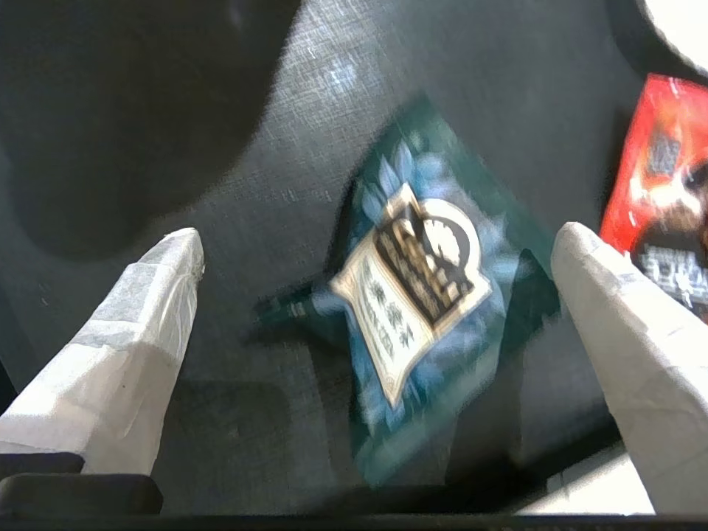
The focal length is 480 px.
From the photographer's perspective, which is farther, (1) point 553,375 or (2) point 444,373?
(1) point 553,375

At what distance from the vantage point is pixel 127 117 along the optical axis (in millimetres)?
133

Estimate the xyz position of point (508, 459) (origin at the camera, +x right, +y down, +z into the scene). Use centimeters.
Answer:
(5.0, 6.3, 15.7)

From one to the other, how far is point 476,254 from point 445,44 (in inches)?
2.68

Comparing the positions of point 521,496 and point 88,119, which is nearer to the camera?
point 88,119

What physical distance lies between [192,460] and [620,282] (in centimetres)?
12.4

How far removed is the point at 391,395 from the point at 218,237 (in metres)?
0.067

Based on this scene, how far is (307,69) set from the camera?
143 mm

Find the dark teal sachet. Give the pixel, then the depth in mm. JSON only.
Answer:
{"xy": [430, 294], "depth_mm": 135}

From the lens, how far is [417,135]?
140 mm

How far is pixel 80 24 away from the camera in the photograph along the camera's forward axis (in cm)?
13.0

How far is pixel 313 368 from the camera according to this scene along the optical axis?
0.146 metres

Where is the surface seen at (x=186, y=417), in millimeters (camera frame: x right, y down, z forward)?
(-50, 45, 139)

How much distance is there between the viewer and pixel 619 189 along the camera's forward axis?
15.1cm

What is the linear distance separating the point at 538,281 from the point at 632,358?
46 mm

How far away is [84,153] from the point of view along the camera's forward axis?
0.430ft

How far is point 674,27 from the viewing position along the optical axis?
6.26 inches
